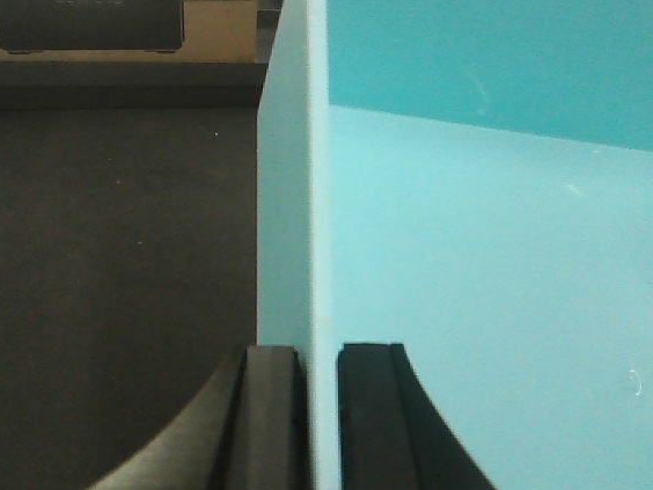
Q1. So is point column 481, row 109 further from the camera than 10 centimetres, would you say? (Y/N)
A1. Y

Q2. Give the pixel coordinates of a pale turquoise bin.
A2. column 505, row 313

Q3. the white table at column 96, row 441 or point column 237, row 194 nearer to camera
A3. Not in the image

